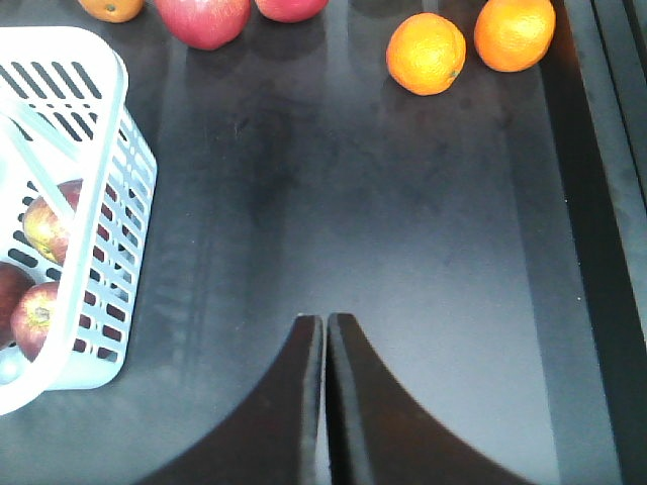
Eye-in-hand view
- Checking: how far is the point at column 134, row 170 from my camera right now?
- 425mm
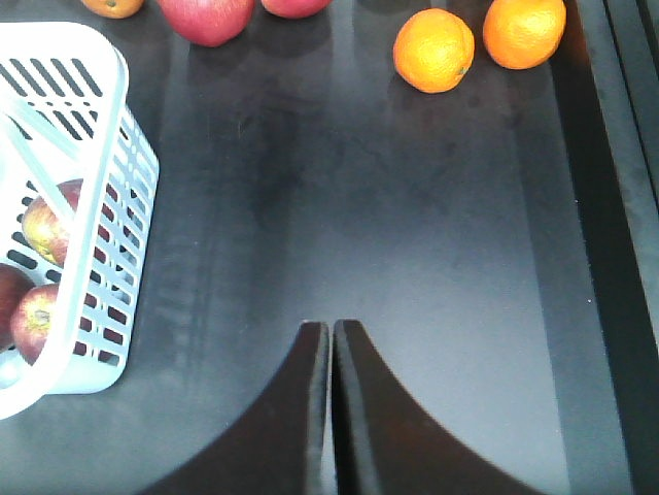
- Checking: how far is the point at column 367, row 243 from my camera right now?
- 456mm
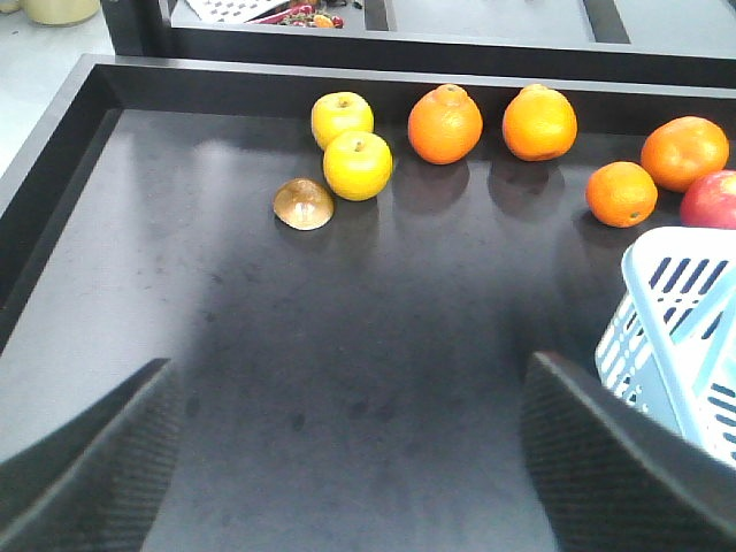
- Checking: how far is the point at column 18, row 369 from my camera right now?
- 511mm
